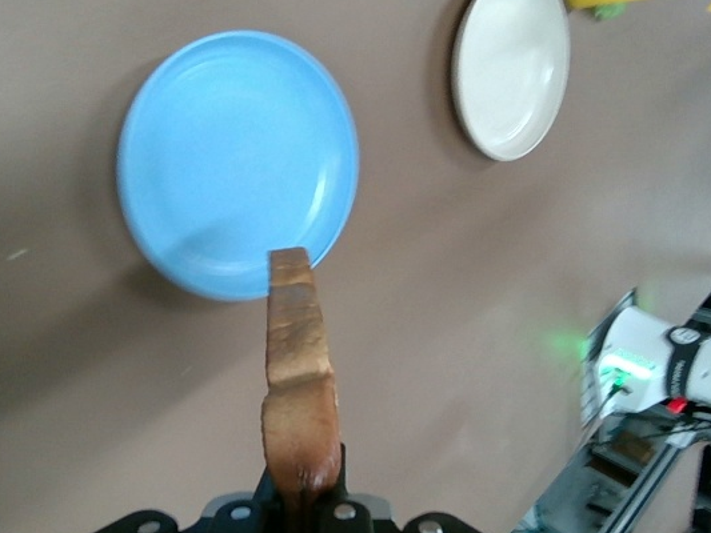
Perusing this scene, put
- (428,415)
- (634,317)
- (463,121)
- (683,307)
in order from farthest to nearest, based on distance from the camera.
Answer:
(683,307)
(634,317)
(428,415)
(463,121)

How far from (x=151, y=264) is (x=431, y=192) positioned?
31.6 centimetres

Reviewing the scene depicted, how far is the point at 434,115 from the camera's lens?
1.814ft

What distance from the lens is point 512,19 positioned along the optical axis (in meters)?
0.58

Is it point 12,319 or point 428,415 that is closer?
point 12,319

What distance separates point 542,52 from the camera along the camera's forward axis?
0.63 m

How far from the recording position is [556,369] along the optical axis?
90.0 centimetres

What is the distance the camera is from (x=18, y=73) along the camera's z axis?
307mm

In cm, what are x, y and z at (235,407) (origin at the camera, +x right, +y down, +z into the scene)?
(-11.0, 12.9, 46.9)

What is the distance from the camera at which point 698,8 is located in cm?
93.1

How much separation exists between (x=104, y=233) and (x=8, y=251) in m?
0.06

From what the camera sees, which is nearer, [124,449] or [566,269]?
[124,449]

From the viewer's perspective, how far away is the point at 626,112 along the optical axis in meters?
0.84

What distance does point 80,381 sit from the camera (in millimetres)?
371

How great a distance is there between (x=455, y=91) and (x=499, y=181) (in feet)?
0.52

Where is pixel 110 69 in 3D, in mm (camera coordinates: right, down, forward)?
(-164, -131, 340)

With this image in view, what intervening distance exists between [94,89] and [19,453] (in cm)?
25.8

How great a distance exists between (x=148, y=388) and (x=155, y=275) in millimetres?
94

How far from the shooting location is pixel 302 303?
178 millimetres

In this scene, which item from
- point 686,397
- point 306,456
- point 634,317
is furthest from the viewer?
point 634,317

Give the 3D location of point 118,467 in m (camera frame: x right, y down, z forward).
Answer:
(-0.191, 0.162, 0.405)

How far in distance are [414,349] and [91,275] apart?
0.38 m

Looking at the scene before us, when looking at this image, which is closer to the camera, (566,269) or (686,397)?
(566,269)
